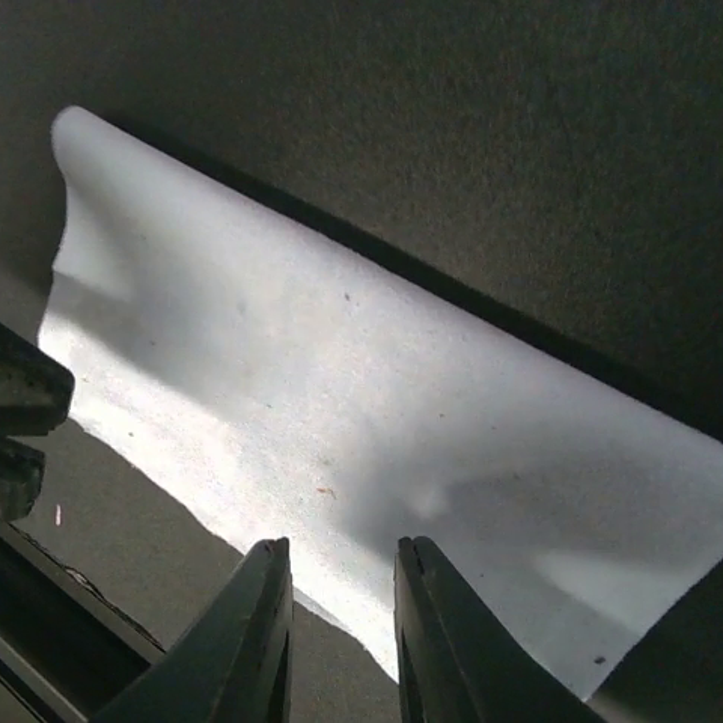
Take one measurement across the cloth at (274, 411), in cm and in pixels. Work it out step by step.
True size ≈ 13.8 cm
Opposite edges: (51, 295), (662, 614)
Size in the image = sqrt((662 - 51)^2 + (614 - 295)^2) = 689 px
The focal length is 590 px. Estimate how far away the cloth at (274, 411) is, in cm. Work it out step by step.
Depth = focal length * true size / size in the image = 590 * 13.8 / 689 = 11.8 cm
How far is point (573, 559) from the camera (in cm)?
9.1
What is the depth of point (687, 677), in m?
0.09
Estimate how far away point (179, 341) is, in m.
0.12
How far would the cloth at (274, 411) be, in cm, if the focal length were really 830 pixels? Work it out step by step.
Depth = focal length * true size / size in the image = 830 * 13.8 / 689 = 16.6 cm
